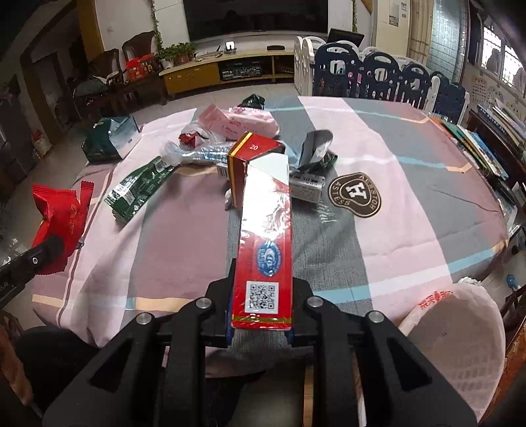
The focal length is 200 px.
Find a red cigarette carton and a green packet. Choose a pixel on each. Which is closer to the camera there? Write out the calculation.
Red cigarette carton: pixel (264, 230), depth ~ 8.5 cm
Green packet: pixel (138, 189), depth ~ 25.2 cm
Compare the depths: 8.5 < 25.2
Closer to the camera: red cigarette carton
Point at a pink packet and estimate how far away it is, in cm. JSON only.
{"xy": [243, 121], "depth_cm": 30.5}
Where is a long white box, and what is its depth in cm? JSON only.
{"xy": [307, 184], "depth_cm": 22.3}
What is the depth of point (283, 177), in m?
0.103
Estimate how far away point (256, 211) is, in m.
0.090
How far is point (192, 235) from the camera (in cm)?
23.2
